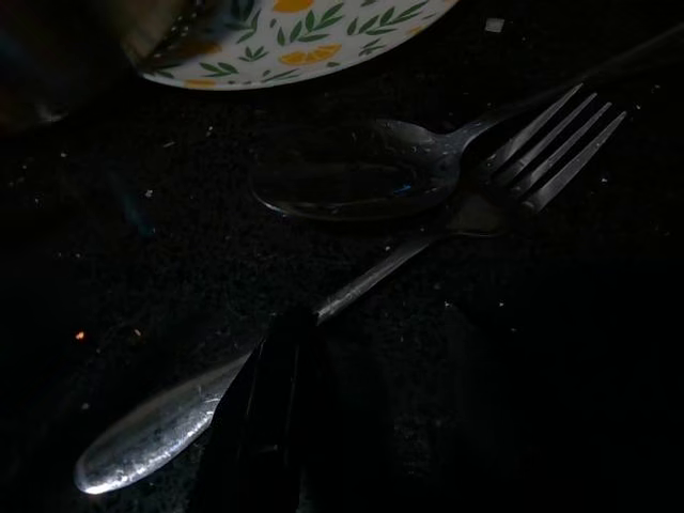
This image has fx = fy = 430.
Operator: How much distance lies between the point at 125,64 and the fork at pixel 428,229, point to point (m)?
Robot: 0.128 m
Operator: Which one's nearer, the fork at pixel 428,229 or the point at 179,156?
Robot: the fork at pixel 428,229
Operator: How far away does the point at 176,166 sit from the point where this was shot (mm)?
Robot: 142 mm
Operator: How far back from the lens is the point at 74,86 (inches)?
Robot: 6.2 in
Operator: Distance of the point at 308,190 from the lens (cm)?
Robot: 12.9 cm
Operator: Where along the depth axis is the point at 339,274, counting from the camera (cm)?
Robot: 11.7 cm
